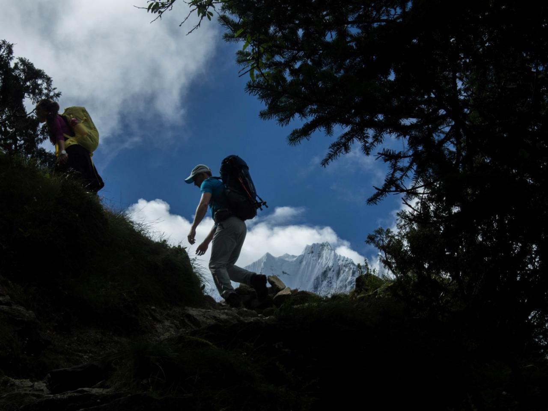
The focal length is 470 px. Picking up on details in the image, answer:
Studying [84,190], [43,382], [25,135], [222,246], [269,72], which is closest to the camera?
[43,382]

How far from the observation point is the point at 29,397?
2.78 meters

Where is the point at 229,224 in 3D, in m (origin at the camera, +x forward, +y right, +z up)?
(8.21, -0.79, -0.33)

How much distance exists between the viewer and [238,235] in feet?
27.5

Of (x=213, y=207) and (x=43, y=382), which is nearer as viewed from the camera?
(x=43, y=382)

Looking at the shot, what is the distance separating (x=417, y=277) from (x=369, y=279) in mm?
2801

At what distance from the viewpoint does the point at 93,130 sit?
8.76 metres

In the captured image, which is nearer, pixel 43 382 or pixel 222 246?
pixel 43 382

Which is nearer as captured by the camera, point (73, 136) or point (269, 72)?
point (269, 72)

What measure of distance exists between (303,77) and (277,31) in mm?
904

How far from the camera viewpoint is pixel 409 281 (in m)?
4.06

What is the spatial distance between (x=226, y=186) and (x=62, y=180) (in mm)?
2712

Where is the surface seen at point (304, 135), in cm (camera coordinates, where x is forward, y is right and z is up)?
(392, 26, 59)

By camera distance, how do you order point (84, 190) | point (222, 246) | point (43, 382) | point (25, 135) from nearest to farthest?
point (43, 382) → point (84, 190) → point (222, 246) → point (25, 135)

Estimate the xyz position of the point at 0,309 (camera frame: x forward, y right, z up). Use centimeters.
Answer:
(415, -243, -93)

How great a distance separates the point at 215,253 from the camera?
827cm

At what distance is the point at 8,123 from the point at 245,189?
1051 centimetres

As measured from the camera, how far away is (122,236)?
6723mm

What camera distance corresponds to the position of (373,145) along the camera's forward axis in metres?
3.94

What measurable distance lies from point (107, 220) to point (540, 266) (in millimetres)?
5439

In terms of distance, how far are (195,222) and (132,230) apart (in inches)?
56.0

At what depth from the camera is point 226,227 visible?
8.20m

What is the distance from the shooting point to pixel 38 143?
1677 cm
